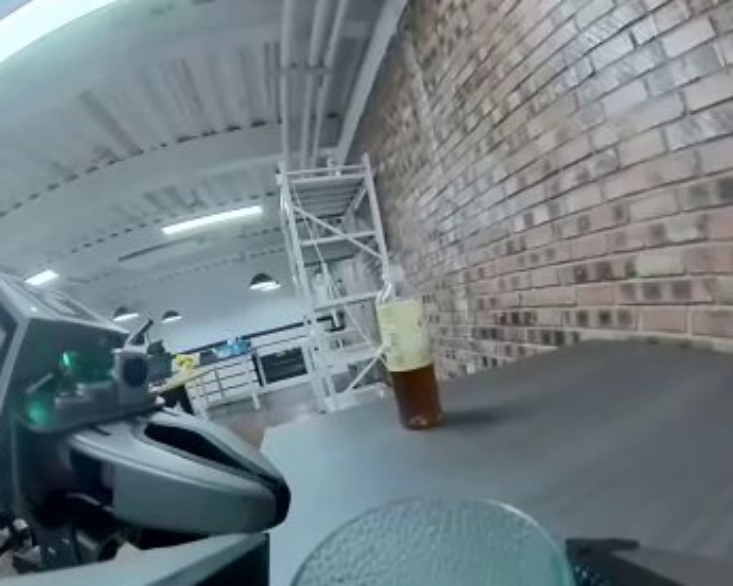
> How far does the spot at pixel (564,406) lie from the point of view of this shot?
34.2 cm
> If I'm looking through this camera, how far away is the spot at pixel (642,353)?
47.6 cm
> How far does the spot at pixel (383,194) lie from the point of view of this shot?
219.7 cm
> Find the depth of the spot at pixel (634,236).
56.7 cm
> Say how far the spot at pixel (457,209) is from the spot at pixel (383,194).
98.6 cm
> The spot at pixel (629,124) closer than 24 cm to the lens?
no
